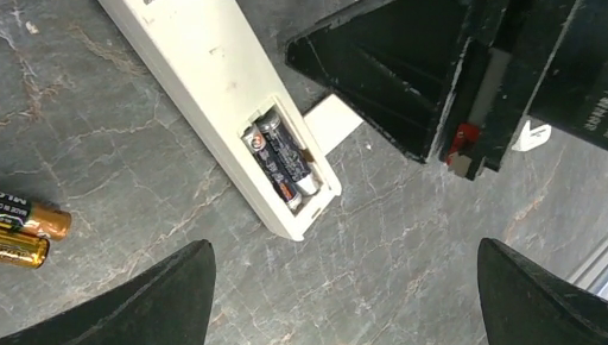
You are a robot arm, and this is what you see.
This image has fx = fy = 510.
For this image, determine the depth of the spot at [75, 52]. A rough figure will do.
7 in
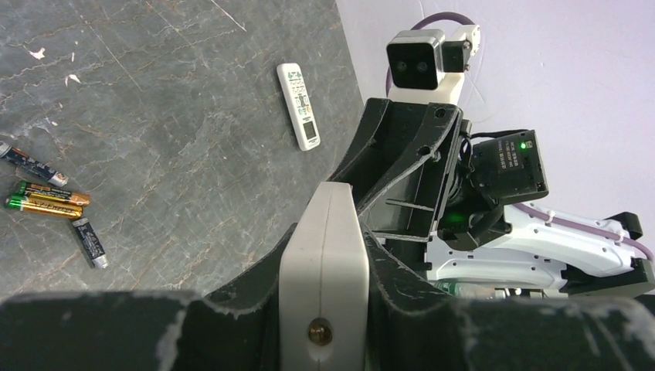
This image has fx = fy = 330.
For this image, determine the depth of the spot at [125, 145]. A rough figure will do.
12 in
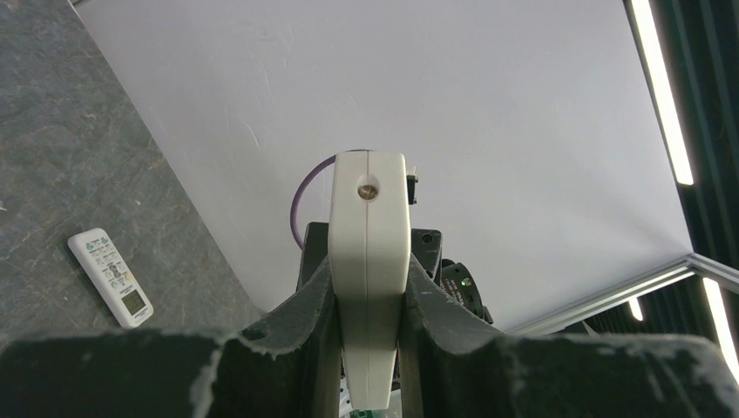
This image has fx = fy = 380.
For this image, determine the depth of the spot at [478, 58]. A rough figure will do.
29 in
